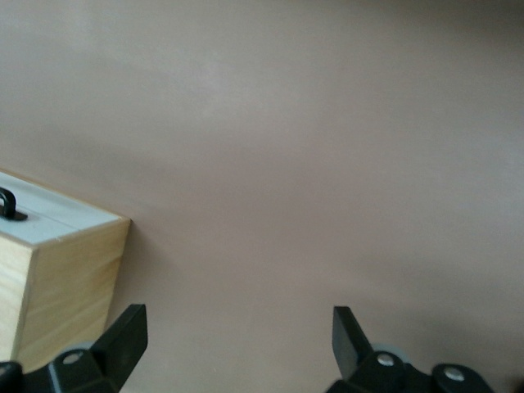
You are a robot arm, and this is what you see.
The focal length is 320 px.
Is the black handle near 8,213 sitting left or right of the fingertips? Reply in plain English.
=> I'd say left.
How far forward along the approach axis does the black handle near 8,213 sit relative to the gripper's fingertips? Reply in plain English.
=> About 27.8 cm along the axis.
